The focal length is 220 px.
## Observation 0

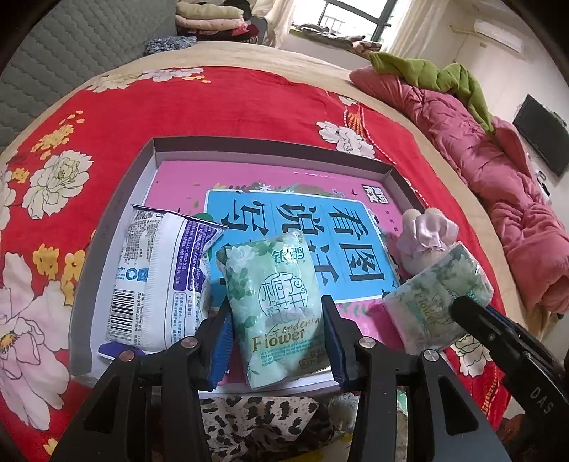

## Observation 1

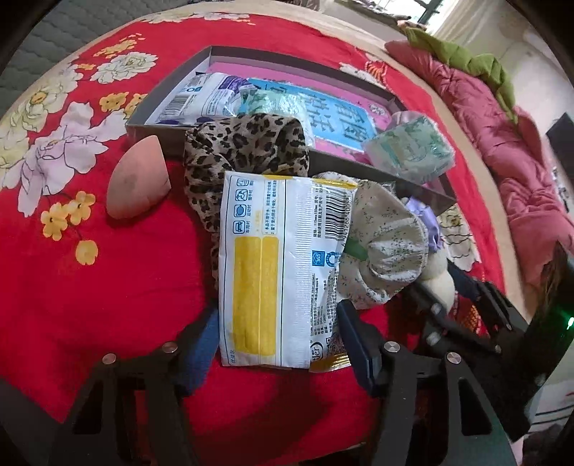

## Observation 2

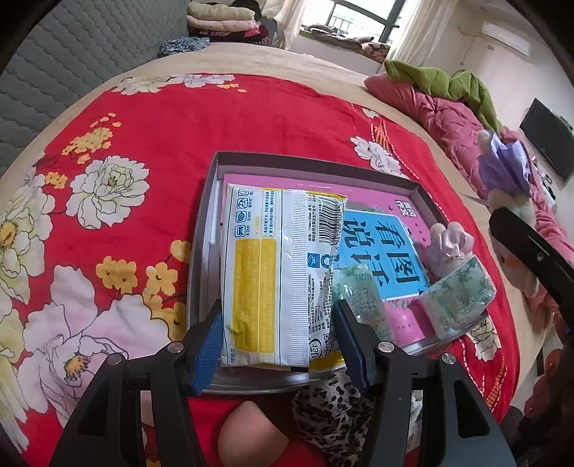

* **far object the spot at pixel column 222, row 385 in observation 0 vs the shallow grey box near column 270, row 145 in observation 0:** The shallow grey box near column 270, row 145 in observation 0
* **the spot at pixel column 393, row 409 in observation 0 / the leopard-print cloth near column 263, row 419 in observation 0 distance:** 46 millimeters
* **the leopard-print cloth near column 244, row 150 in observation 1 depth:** 116 millimeters
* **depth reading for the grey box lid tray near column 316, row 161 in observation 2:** 252 millimeters
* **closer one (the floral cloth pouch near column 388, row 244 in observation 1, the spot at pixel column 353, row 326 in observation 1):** The spot at pixel column 353, row 326 in observation 1
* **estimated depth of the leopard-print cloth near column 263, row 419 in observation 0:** 62 millimeters
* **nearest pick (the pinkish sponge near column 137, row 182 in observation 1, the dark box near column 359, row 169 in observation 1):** The pinkish sponge
